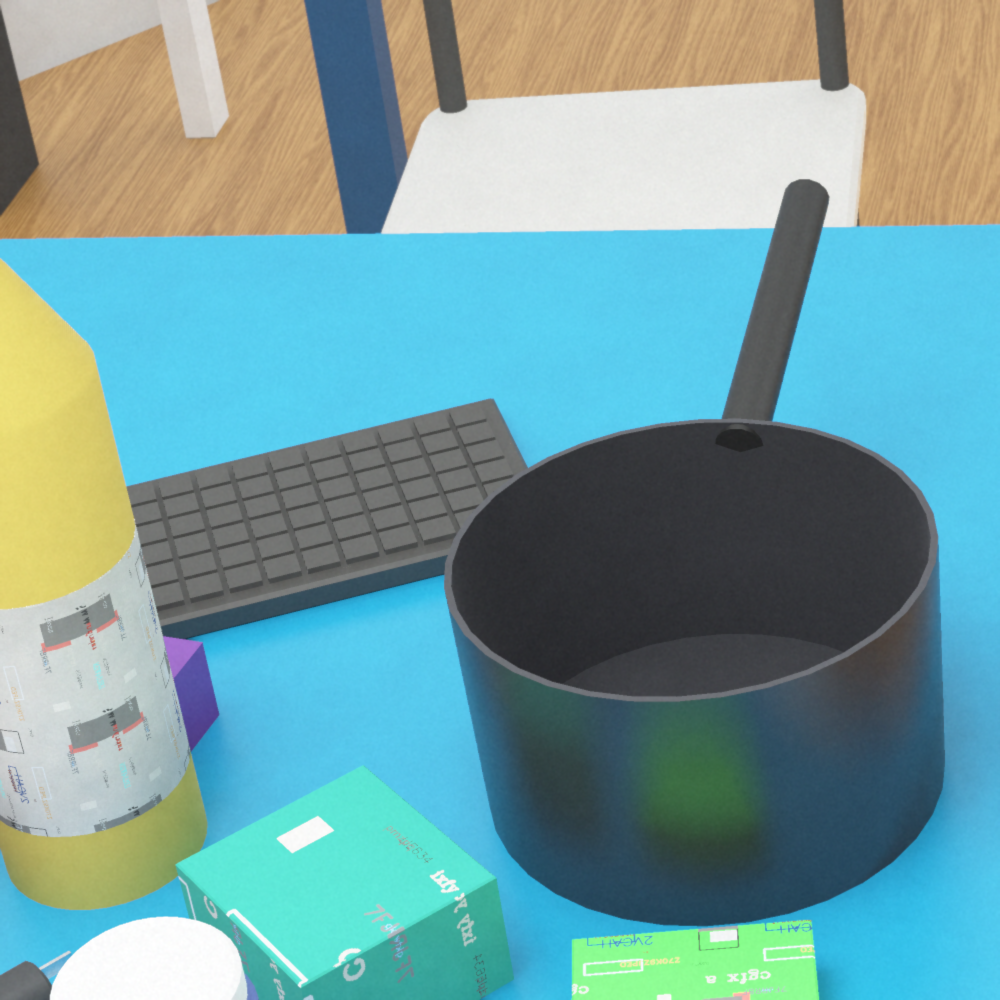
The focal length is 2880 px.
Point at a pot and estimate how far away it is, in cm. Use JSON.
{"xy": [707, 609], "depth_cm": 129.5}
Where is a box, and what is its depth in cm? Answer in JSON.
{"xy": [352, 901], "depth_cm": 110.4}
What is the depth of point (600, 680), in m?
1.28
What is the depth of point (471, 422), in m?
1.46
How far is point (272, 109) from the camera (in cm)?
403.9
